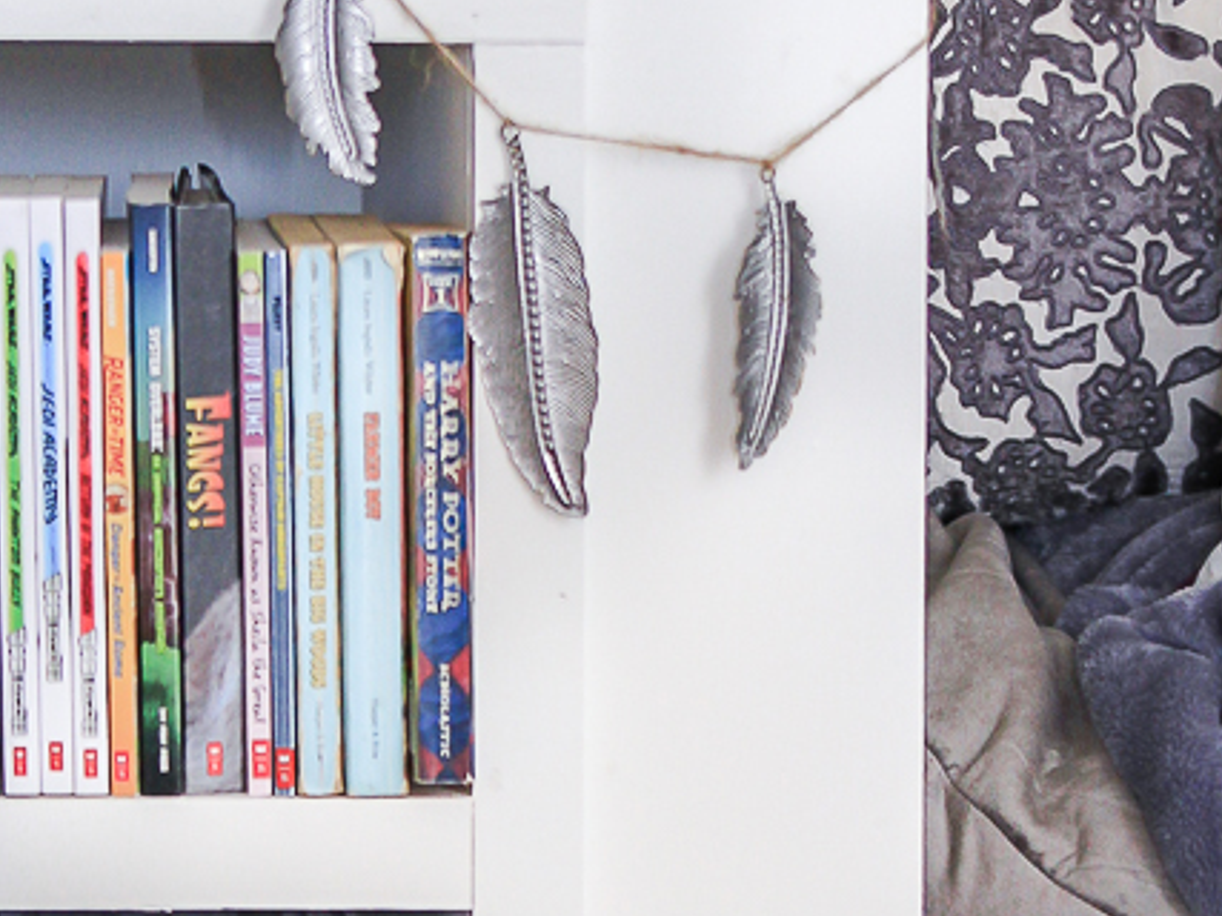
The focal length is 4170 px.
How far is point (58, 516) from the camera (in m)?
1.457
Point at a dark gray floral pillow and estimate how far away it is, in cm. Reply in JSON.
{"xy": [1143, 98], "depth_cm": 175.5}
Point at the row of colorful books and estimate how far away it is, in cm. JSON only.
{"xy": [121, 499], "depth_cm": 145.9}
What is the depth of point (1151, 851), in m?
1.559
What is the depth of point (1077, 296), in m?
1.763
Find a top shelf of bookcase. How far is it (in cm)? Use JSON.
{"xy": [124, 854], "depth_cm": 147.0}
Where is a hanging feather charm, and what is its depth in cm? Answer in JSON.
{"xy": [536, 333], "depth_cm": 143.9}
